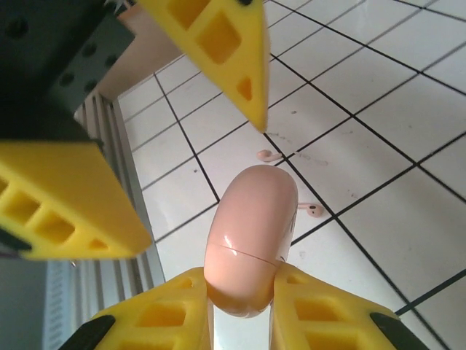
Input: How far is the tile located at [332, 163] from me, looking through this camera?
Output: 334 mm
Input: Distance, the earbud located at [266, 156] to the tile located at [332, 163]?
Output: 84 mm
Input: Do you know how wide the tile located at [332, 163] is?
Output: 94 mm
